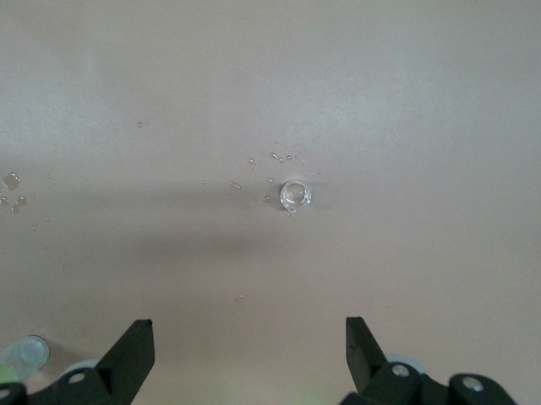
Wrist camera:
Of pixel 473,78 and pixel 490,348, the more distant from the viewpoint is pixel 490,348.
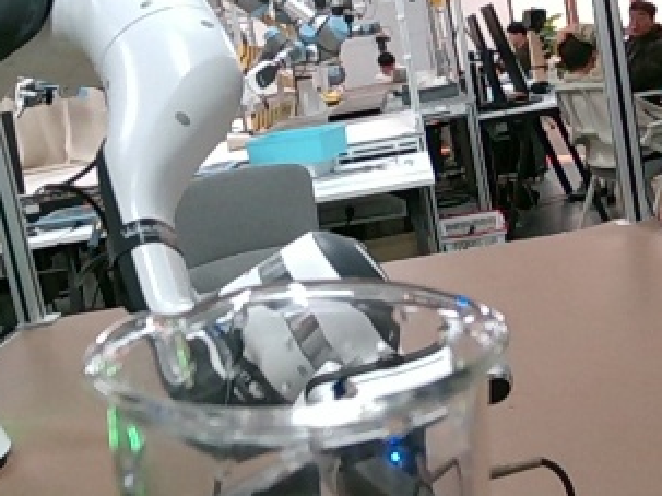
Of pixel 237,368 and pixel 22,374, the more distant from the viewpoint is pixel 22,374.
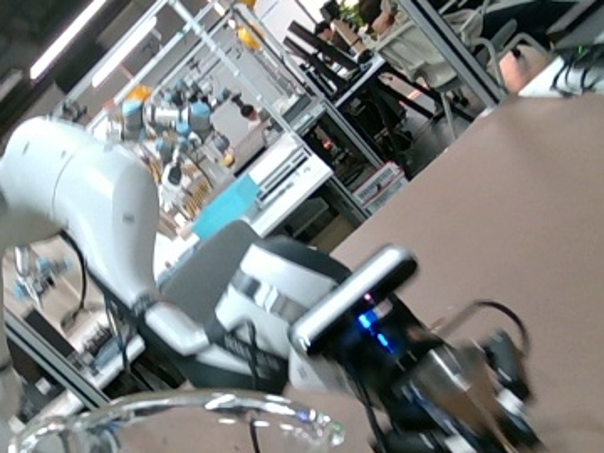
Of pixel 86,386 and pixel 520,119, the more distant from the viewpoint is pixel 86,386.
